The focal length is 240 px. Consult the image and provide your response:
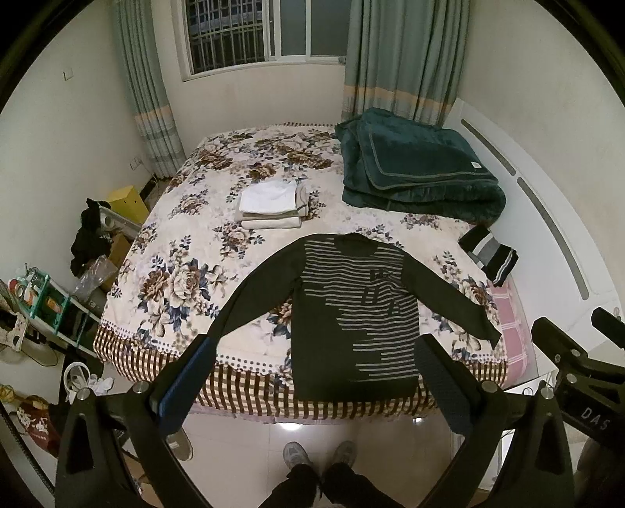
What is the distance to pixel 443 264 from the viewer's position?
2.800ft

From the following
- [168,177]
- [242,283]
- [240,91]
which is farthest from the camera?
[168,177]

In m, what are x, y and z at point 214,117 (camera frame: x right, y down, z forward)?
(-0.813, -1.156, 1.552)

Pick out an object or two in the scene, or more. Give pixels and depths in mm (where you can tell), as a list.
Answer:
- floral bed (187, 250): 878 mm
- folded dark green blanket (418, 172): 872 mm
- white headboard (554, 234)

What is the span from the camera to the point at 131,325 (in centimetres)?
68.0

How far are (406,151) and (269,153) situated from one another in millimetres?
756

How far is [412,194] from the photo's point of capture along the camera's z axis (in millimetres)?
901

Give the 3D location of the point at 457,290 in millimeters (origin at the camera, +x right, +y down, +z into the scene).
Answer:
(526, 110, 771)

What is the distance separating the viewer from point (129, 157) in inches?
58.38

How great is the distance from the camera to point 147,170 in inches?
68.34

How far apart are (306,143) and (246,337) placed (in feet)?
3.705

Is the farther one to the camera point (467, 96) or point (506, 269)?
point (467, 96)

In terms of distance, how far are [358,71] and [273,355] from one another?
5.664ft

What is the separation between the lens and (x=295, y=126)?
4.830ft

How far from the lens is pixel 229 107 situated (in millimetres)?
1497

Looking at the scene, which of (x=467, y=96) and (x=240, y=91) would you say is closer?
(x=467, y=96)

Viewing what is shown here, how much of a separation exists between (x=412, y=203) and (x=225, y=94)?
1.578m

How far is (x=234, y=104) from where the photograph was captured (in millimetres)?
1480
